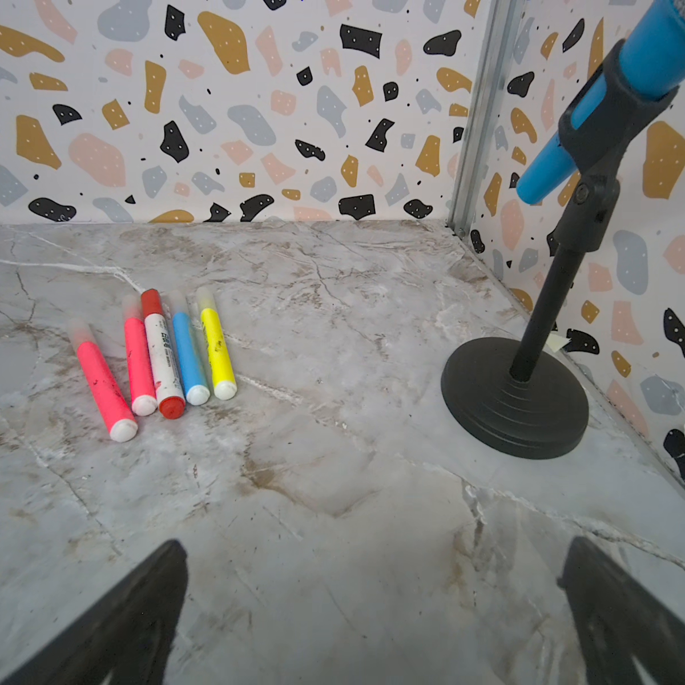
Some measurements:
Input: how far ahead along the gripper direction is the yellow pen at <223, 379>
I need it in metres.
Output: 0.175 m
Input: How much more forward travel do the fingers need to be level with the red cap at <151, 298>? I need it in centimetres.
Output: 25.9 cm
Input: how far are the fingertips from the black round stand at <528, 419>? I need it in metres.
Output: 0.210 m
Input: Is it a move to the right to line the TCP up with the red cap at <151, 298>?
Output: No
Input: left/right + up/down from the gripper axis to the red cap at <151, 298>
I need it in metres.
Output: Left by 0.205 m, then down by 0.034 m
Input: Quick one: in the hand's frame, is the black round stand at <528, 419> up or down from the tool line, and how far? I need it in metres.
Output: Down by 0.083 m
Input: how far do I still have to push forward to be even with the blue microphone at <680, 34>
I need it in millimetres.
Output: 129 mm
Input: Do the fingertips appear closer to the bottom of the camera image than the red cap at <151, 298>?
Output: Yes
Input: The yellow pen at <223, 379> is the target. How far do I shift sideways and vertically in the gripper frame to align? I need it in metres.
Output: Left by 0.114 m, then down by 0.061 m
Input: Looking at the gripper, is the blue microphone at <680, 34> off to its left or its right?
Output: Right
